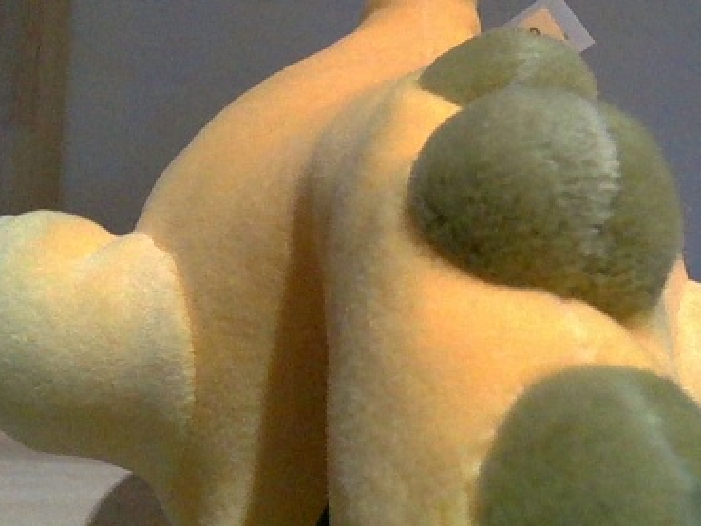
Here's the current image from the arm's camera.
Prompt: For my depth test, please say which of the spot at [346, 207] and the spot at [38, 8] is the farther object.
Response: spot at [38, 8]

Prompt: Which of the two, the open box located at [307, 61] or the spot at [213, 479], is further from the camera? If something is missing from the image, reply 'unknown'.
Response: unknown

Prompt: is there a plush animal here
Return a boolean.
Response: True

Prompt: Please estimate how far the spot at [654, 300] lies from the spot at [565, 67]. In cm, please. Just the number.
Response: 3.0

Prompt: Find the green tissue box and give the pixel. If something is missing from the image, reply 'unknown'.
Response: unknown

